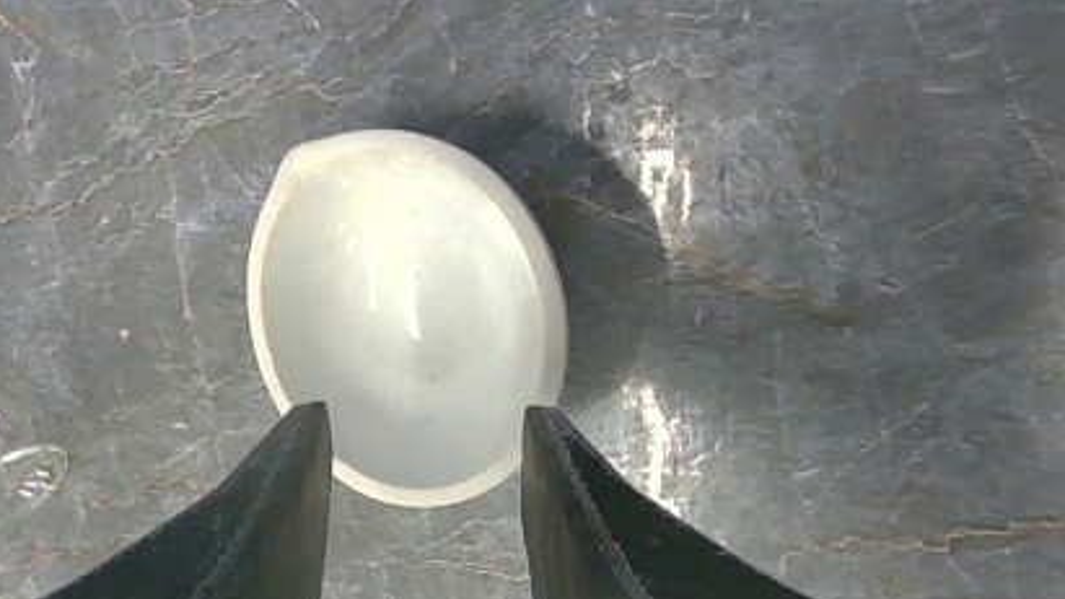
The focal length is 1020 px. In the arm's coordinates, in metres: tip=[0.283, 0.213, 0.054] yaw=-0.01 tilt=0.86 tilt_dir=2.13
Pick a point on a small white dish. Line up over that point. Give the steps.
Small white dish: at (402, 291)
Spot straight below the gripper: (503, 391)
Offset right in the image ≈ -0.022 m
Offset up in the image ≈ 0.015 m
Image right, in the arm's axes = (cos(yaw), sin(yaw)) = (cos(-0.01), sin(-0.01)) = (1.000, -0.010)
Image up, in the arm's axes = (-sin(yaw), cos(yaw)) = (0.010, 1.000)
Move = offset right · image right + offset up · image up = -0.022 · (1.000, -0.010) + 0.015 · (0.010, 1.000) = (-0.022, 0.015) m
New position = tip + move = (0.283, 0.213) + (-0.022, 0.015) = (0.261, 0.228) m
Length of the move = √((-0.022)² + 0.015²) = 0.027 m
Lined up already (within 0.02 m)? 0.027 ≥ 0.02, so no
